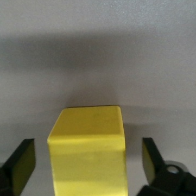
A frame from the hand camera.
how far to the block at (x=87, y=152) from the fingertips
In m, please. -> 0.031
